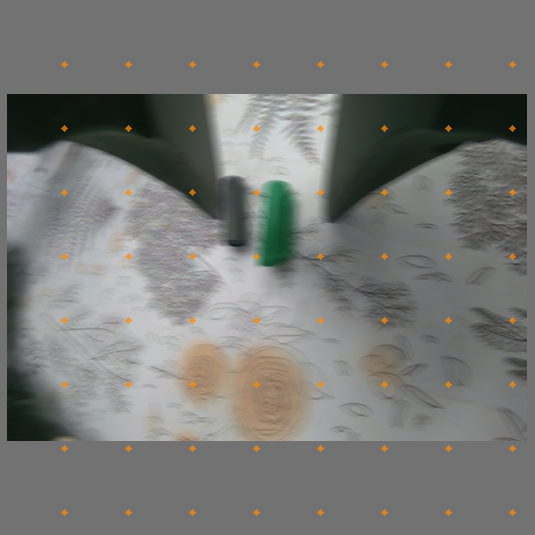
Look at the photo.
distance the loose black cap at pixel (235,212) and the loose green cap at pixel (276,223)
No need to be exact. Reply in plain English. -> About 3 cm.
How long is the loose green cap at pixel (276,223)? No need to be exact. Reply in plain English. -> 4 cm, roughly.
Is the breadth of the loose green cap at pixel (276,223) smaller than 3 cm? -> Yep.
